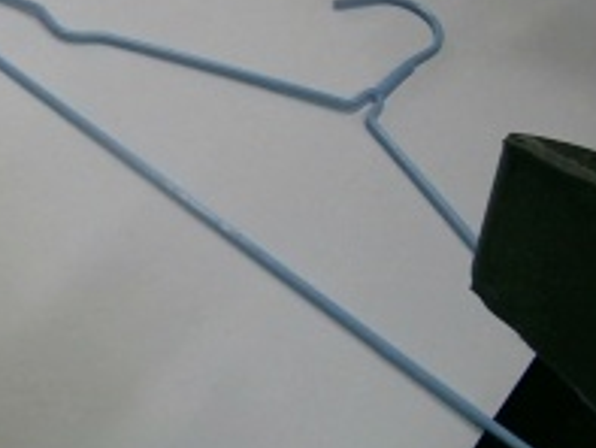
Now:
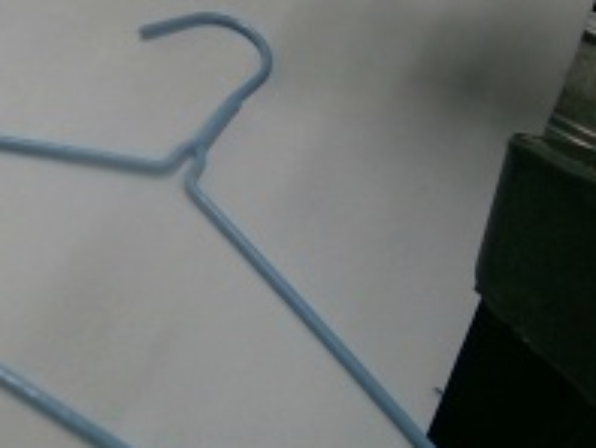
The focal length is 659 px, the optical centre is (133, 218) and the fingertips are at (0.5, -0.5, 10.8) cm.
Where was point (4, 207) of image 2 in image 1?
[222, 115]
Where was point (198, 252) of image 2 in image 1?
[374, 170]
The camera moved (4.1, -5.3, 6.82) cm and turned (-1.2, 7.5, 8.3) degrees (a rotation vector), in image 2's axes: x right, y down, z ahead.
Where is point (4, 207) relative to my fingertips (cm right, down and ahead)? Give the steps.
In image 1: (222, 115)
Lens distortion: small
Corrected for the turn = (222, 115) rotated by (1.2, -7.5, -8.3) degrees = (119, 96)
Shift in x = 119 - 4 = 115 px
Pixels from centre = 119 - 133 = -14 px
Depth = (focal length * move right - pixels from centre * move ahead) / shift = (659 * 4.1 - (-14) * 6.82) / 115 = (2701.9 - (-95.48)) / 115 = 2797.38 / 115 = 24.3 cm
Right of the camera = (x - centre x) * depth / focal length = (4 - 133) * 24.3 / 659 = -4.8 cm
Down from the camera = (y - centre y) * depth / focal length = (207 - 218) * 24.3 / 659 = -0.4 cm
From the fingertips = (right, down, depth) - fingertips = (-4.8, -0.4, 24.3) - (0.5, -0.5, 10.8) = (-5.3, 0.1, 13.5) cm
Between the fingers? no
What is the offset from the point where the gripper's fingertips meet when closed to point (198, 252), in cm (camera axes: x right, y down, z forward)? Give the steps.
In image 1: (374, 170)
Lens distortion: small
Corrected for the turn = (374, 170) rotated by (1.2, -7.5, -8.3) degrees = (271, 131)
Shift in y = 131 - 252 = -121 px
Pixels from centre = 131 - 218 = -87 px
Depth = (focal length * move down - pixels from centre * move ahead) / shift = (659 * (-5.3) - (-87) * 6.82) / (-121) = (-3492.7 - (-593.34)) / (-121) = -2899.36 / (-121) = 24.0 cm
Right of the camera = (x - centre x) * depth / focal length = (198 - 133) * 24.0 / 659 = 2.4 cm
Down from the camera = (y - centre y) * depth / focal length = (252 - 218) * 24.0 / 659 = 1.2 cm
From the fingertips = (right, down, depth) - fingertips = (2.4, 1.2, 24.0) - (0.5, -0.5, 10.8) = (1.9, 1.7, 13.2) cm
Between the fingers? no
